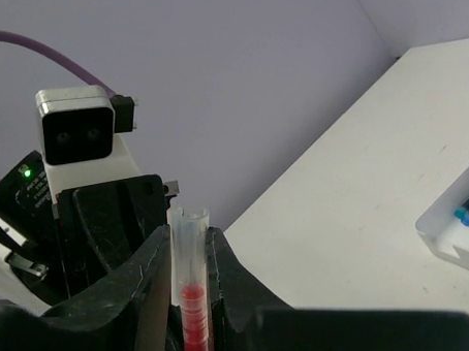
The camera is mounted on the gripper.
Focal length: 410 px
Compared with the jaws, the blue pen at <462, 209> is off to the right.
Ignoring sideways offset, the blue pen at <462, 209> is ahead of the fingertips along the gripper's axis by 186 millimeters.
